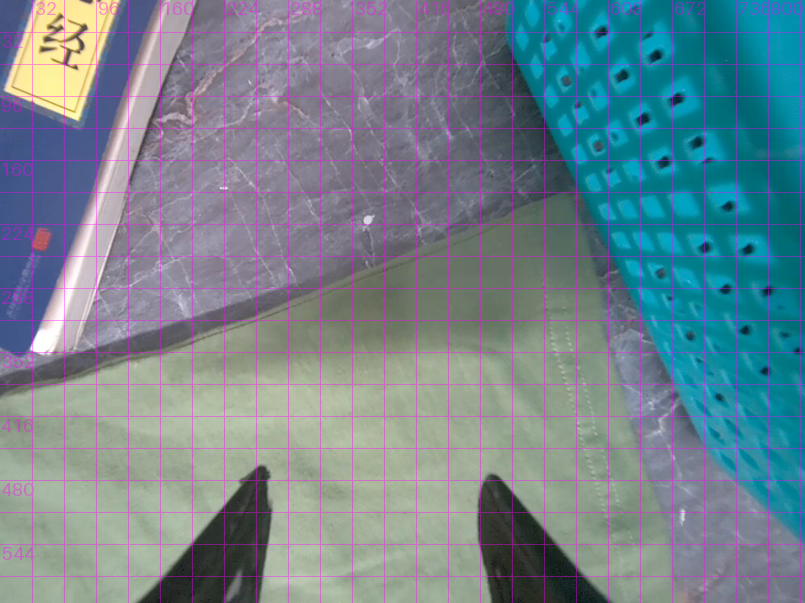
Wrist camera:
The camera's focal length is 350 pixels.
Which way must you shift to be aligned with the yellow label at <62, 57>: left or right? Looks like left.
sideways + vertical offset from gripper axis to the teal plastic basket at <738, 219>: Shift it 7.7 cm to the right and 6.6 cm up.
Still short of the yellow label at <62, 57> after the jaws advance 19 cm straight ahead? nope
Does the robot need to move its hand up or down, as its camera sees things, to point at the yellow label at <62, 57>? Needs to go up.
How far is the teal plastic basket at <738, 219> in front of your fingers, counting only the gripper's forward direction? About 1.0 cm along the axis.
